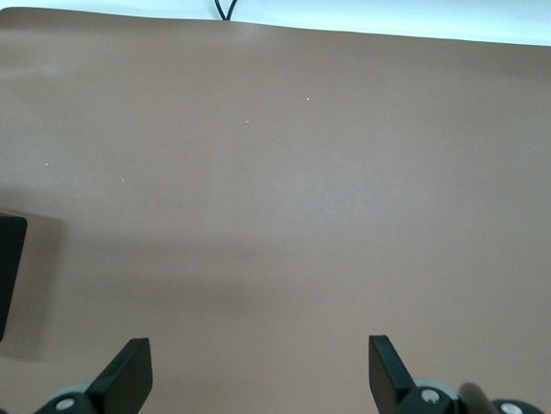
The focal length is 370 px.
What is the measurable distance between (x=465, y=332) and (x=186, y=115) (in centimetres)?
62.0

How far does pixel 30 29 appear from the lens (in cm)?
65.5

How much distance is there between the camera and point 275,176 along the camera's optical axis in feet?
2.12

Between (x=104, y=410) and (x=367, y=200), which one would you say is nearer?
(x=104, y=410)

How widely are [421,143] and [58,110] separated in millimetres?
639

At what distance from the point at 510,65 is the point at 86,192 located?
0.78 meters

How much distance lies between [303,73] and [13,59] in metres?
0.51

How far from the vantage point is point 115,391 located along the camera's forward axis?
0.12 metres

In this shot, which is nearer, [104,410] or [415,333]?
[104,410]

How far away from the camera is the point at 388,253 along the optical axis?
0.64 metres

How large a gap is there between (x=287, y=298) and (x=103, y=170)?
39.0cm

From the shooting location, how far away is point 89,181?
65.1cm

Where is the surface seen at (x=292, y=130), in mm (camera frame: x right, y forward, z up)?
(29, 648, 133)

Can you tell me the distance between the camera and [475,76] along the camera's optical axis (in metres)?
0.65

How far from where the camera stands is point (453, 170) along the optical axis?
0.64 m

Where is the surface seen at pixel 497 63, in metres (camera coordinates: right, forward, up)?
(0.396, 0.644, 0.255)

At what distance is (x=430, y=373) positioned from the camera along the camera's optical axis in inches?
25.07

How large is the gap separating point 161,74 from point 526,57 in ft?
2.13

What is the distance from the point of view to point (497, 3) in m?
0.65

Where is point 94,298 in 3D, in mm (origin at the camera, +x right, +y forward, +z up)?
(-316, 648, -159)
